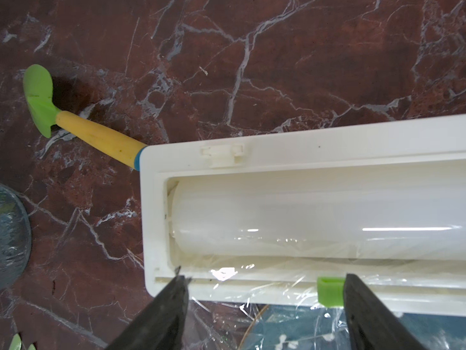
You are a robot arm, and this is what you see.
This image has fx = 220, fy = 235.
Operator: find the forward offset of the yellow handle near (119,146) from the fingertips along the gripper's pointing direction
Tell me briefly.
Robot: Roughly 5.1 in ahead of the tips.
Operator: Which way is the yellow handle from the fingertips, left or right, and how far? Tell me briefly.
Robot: Estimate: 5.4 in to the left.
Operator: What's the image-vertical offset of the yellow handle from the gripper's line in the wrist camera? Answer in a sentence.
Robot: The yellow handle is 0.4 in up.
